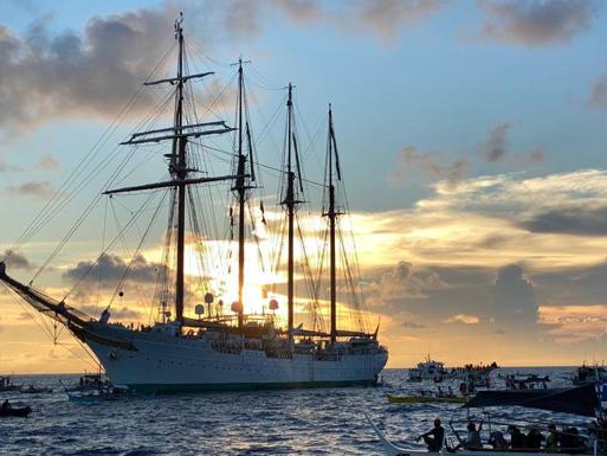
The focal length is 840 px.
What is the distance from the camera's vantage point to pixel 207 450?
46.8 metres

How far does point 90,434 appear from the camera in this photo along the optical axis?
2230 inches

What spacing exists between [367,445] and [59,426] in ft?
89.3

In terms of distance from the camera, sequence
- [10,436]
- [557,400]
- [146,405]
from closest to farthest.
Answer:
[557,400], [10,436], [146,405]

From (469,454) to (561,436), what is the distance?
11.5ft

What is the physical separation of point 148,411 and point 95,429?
11688mm

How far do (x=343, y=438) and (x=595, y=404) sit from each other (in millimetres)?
26178

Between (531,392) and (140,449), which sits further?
(140,449)

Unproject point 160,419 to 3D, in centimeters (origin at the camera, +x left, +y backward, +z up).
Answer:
(1090, -6412, -1460)

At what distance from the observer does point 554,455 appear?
27.3 metres

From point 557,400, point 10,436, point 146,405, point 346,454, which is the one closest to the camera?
point 557,400

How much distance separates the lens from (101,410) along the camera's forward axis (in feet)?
252

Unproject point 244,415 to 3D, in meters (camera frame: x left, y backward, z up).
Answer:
(4.87, -69.36, -15.37)

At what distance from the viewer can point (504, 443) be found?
1155 inches

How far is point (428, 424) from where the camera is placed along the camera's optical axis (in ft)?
205

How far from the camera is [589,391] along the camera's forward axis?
2869cm

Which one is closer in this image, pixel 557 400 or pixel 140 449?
pixel 557 400

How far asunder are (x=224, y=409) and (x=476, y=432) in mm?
47363

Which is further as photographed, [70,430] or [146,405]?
[146,405]

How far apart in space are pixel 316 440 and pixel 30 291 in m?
36.5

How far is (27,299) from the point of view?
77.4 metres

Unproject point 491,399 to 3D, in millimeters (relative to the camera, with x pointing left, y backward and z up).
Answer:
(-6725, -30336, -6136)

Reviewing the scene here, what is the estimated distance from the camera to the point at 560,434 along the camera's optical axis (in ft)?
92.0
